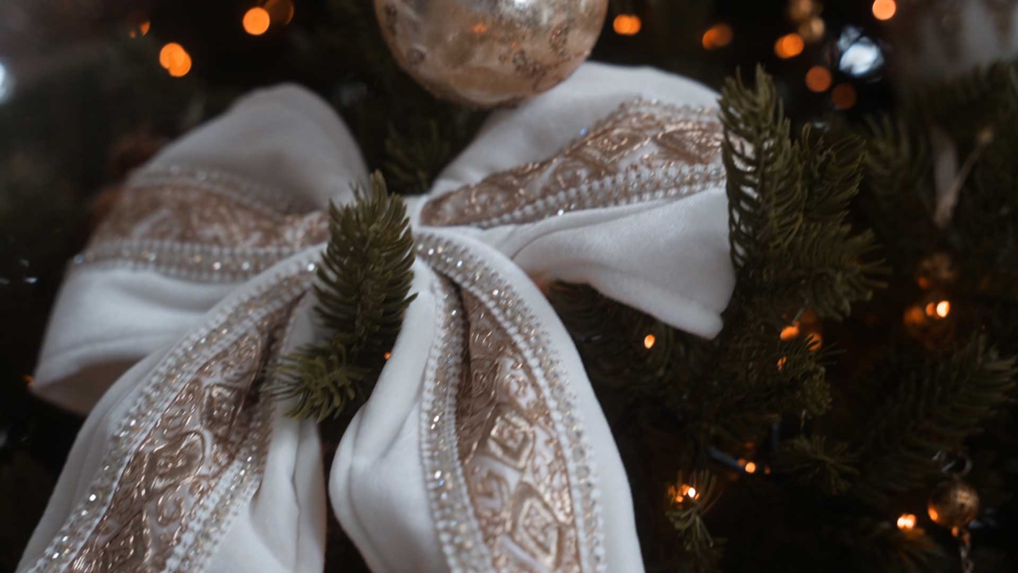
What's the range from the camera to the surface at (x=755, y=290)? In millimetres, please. Around 485 millimetres
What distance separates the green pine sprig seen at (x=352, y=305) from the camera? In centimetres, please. Around 48.7 centimetres
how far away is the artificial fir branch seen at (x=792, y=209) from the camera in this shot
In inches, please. Around 18.3 inches
